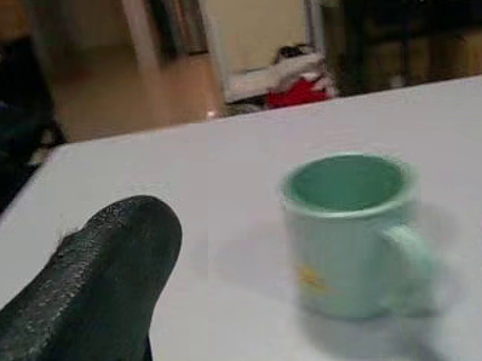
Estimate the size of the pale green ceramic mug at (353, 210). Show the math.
Actual size ≈ 10.8 cm
Endpoints: (343, 154), (373, 315)
Size in pixels = √((373 − 343)² + (315 − 154)²) = 164 px
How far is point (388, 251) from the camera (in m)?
0.281
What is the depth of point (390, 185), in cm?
32.1
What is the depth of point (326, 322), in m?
0.308
